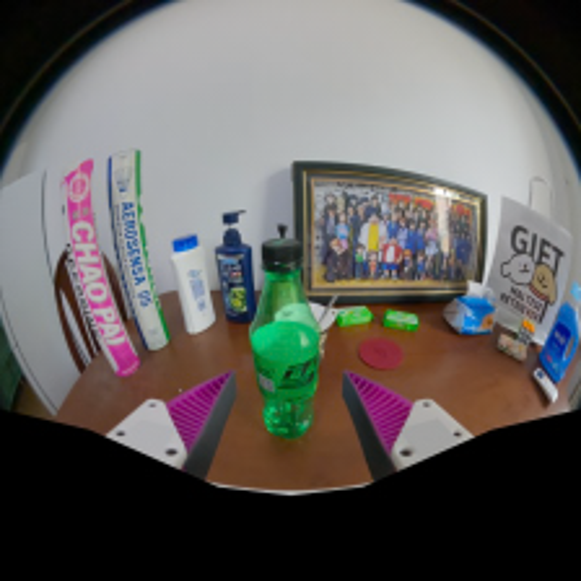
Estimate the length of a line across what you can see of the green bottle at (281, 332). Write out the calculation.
Real size ≈ 5.8 cm
Opposite edges: (250, 332), (317, 332)
Apparent size = 317 − 250 = 67 px
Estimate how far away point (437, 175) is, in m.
0.514
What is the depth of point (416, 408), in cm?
8.9
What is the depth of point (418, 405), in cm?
9.1
